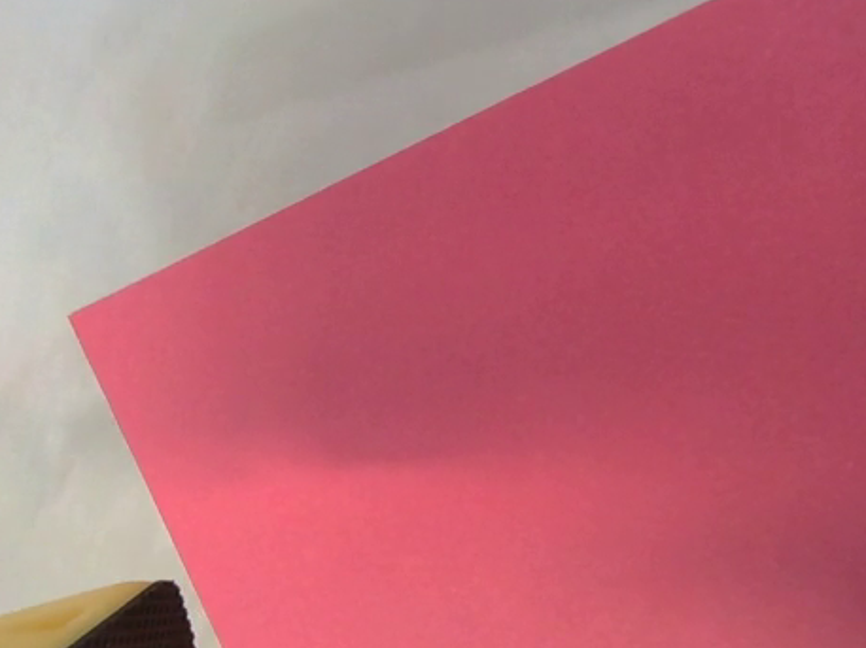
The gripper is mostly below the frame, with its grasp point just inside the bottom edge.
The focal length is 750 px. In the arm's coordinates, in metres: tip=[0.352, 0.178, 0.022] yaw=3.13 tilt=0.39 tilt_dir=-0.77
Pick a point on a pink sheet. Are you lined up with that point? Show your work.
Pink sheet: at (554, 443)
Spot straight below the gripper: (562, 569)
Gap right in the picture ≈ 0.000 m
Gap up in the picture ≈ 0.019 m
Picture right, in the arm's axes = (cos(yaw), sin(yaw)) = (cos(3.13), sin(3.13)) = (-1.000, 0.012)
Picture up, in the arm's axes = (-sin(yaw), cos(yaw)) = (-0.012, -1.000)
Move = gap right × picture right + gap up × picture up = 0.000 × (-1.000, 0.012) + 0.019 × (-0.012, -1.000) = (0.000, -0.019) m
New position = tip + move = (0.352, 0.178) + (0.000, -0.019) = (0.352, 0.159) m
Length of the move = √(0.000² + (-0.019)²) = 0.019 m
Lined up (within 0.02 m)? 0.019 < 0.02, so yes
